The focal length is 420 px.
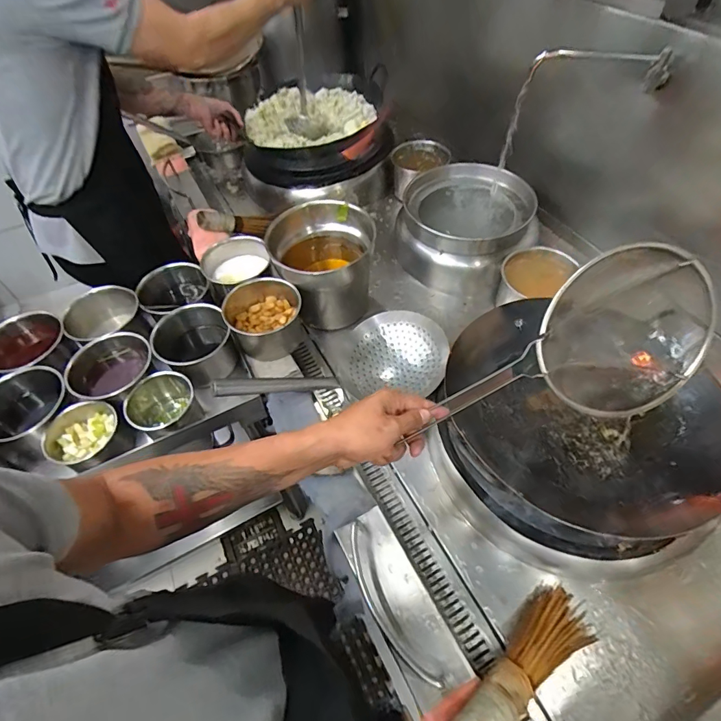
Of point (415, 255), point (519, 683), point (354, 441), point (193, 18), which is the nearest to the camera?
point (354, 441)

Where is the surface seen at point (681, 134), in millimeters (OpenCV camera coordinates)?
(651, -458, 854)

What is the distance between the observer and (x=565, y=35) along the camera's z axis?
2.819 feet

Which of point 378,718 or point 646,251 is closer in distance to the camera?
point 646,251

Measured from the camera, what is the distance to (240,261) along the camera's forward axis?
40.26 inches

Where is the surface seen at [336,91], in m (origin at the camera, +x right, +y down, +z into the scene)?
(-0.070, -0.797, 1.249)

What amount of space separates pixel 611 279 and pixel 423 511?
0.488 meters

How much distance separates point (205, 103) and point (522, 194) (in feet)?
2.915

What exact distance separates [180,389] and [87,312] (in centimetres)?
32.9

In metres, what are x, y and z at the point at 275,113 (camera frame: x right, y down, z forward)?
(-0.252, -0.728, 1.244)

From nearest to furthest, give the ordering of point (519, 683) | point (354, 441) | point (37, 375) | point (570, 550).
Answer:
point (354, 441), point (519, 683), point (570, 550), point (37, 375)

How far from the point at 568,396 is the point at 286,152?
3.216 feet

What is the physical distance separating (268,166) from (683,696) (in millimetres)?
1413

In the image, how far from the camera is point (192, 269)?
1.016 metres

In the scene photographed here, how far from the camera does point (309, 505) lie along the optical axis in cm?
147.5

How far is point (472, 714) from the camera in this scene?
1.631ft

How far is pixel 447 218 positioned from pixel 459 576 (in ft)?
2.656

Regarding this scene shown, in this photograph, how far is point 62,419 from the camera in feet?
2.604

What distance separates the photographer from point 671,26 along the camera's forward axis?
2.532 ft

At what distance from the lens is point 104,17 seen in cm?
75.8

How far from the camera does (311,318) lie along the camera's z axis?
3.278 ft

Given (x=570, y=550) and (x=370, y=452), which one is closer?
(x=370, y=452)
